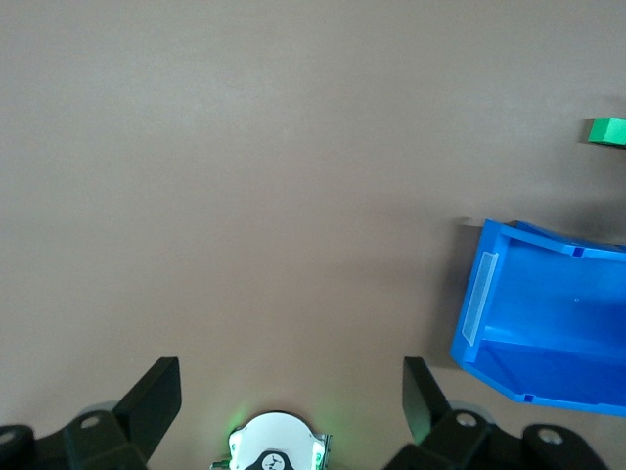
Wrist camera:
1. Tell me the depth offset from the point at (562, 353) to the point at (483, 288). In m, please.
-0.09 meters
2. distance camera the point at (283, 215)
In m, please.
0.64 meters
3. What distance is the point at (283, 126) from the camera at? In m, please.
0.61 meters
